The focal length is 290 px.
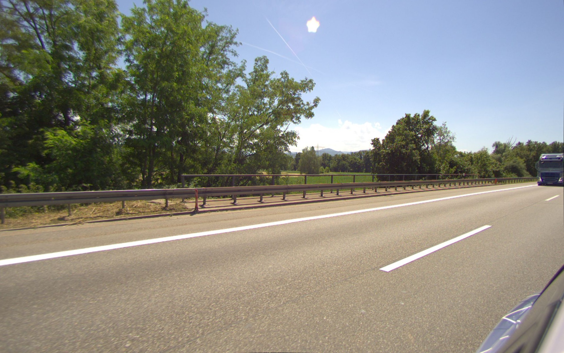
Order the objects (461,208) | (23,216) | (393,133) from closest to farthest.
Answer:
(23,216), (461,208), (393,133)

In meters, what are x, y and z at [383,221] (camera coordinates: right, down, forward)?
(3.05, 1.37, 8.49)

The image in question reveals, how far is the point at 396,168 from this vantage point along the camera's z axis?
152 feet

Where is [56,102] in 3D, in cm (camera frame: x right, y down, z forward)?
(-1099, -338, 1447)

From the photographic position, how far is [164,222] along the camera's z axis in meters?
7.82

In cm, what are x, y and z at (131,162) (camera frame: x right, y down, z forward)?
(-952, -65, 1893)

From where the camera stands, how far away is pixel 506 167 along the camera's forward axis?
173ft

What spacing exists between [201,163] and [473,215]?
15.6 m

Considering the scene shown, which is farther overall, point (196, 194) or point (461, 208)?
point (461, 208)

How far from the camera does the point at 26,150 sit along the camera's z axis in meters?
11.7

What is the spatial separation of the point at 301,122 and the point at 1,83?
1604 cm

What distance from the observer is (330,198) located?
14.1m

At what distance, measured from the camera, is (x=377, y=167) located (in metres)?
41.2

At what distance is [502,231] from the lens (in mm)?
7269

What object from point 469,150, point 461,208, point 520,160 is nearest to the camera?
point 461,208

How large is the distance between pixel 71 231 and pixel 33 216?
7.35 ft

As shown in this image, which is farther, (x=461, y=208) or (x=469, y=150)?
(x=469, y=150)

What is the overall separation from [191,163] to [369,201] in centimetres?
1243

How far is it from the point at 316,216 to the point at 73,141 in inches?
362

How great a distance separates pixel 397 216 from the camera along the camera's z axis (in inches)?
376

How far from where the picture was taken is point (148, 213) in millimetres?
8766

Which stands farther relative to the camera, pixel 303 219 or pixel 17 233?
pixel 303 219

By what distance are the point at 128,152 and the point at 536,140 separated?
10077 centimetres
